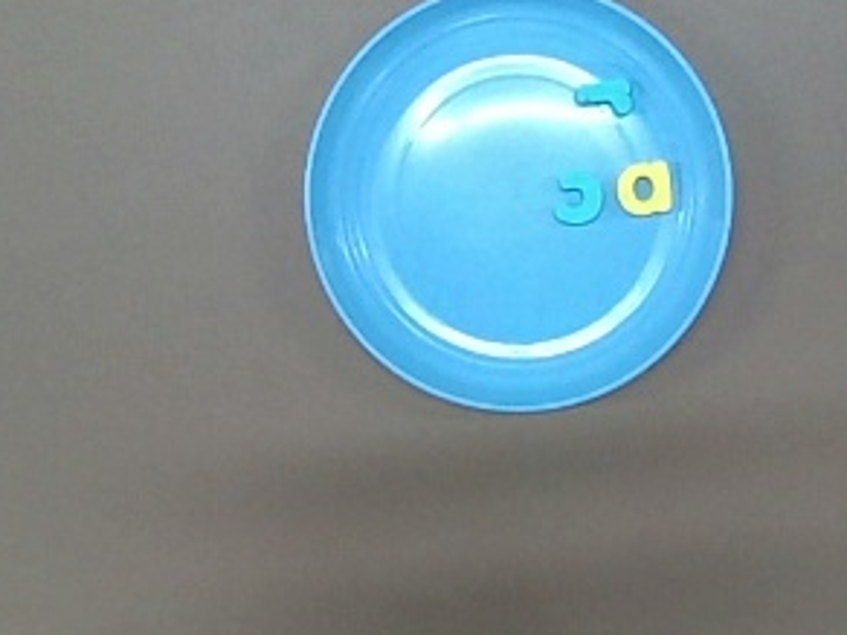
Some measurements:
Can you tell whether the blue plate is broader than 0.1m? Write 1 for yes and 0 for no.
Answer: 1
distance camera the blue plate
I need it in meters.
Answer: 0.535m
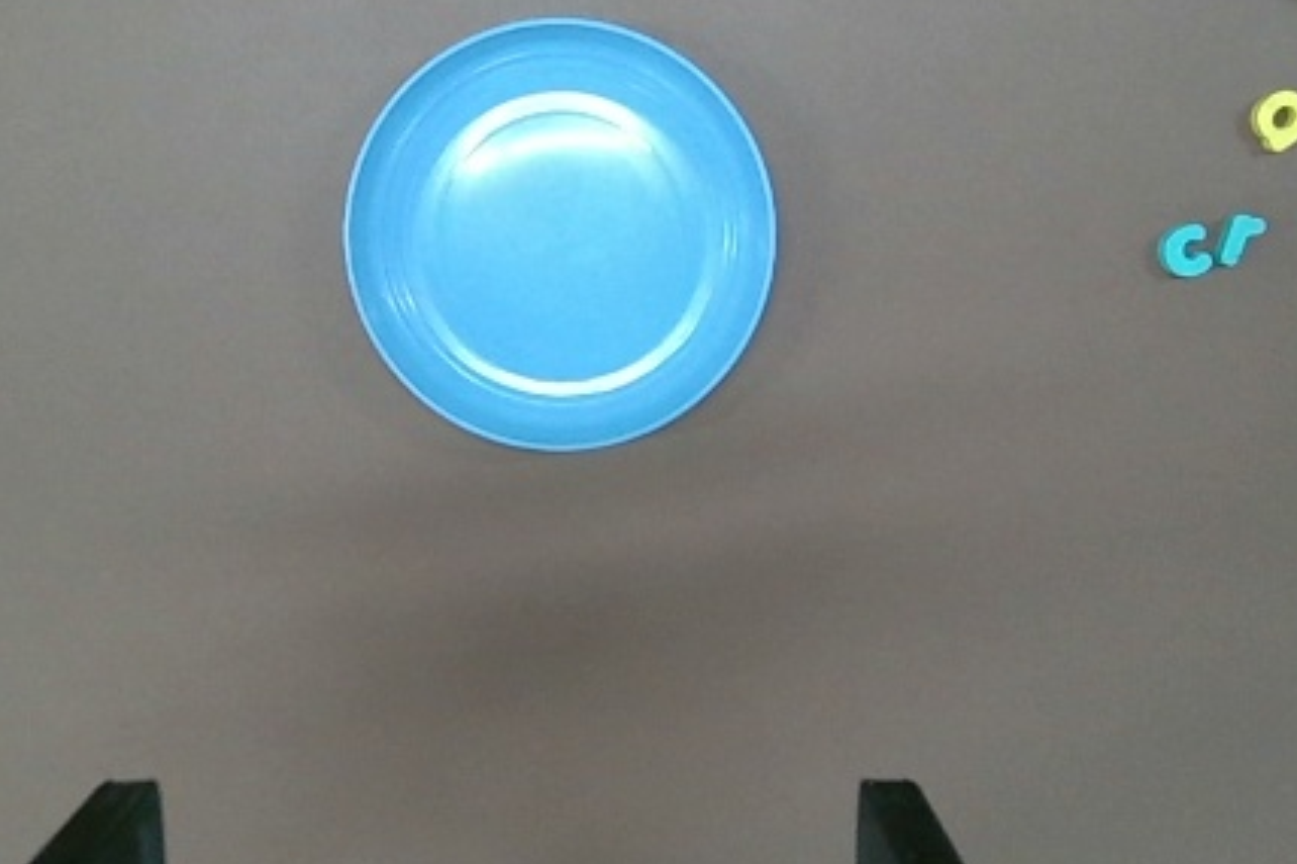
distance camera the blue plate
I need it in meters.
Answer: 0.556m
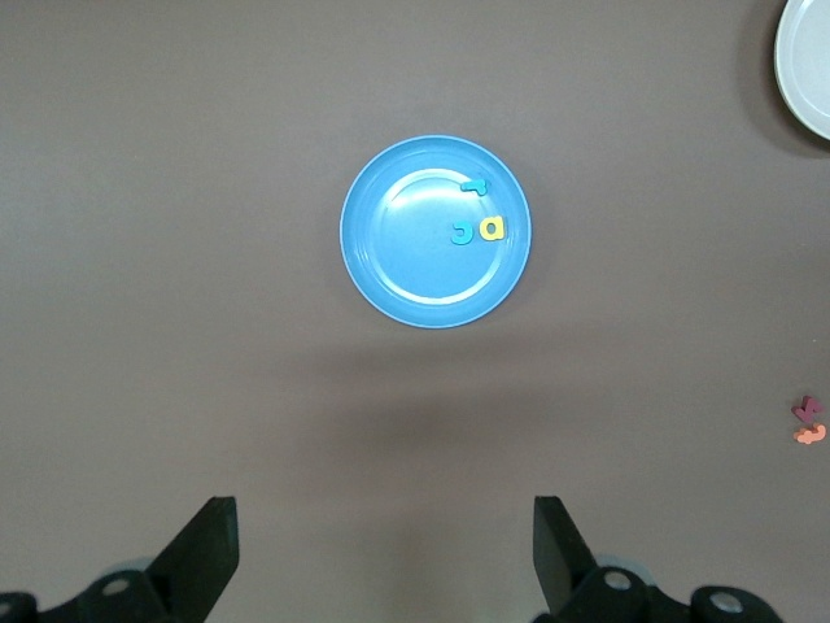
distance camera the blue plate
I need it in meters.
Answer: 0.536m
